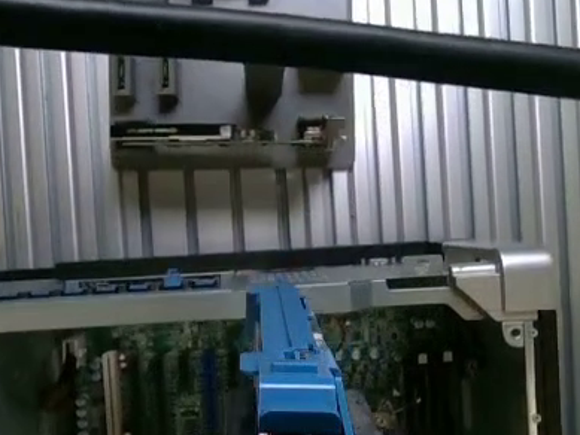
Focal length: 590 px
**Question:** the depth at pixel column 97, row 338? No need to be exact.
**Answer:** About 19 inches.

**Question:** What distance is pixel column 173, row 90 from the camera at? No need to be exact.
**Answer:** About 19 inches.

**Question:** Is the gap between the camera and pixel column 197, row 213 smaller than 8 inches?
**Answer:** No.

